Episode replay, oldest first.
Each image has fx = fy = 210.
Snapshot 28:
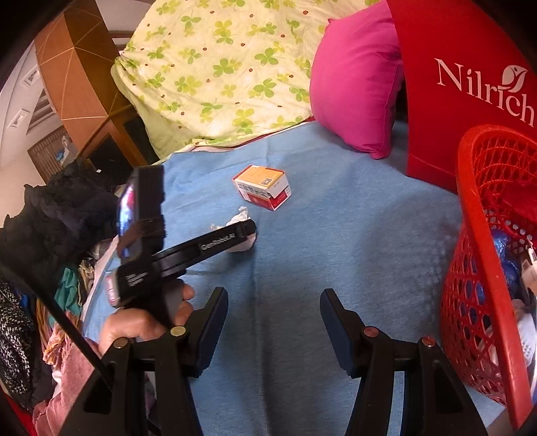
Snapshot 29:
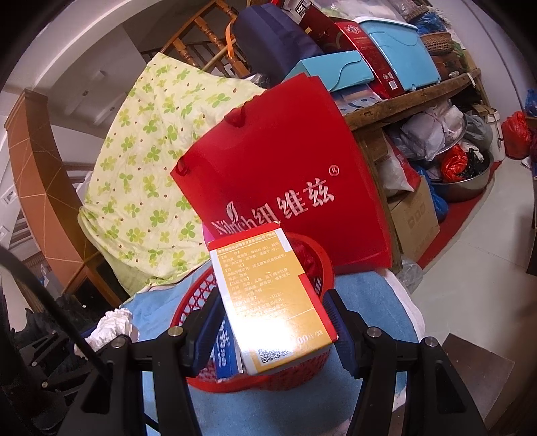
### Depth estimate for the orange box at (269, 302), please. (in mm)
99 mm

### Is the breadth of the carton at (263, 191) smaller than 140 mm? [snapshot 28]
Yes

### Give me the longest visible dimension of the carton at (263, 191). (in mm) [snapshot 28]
96 mm

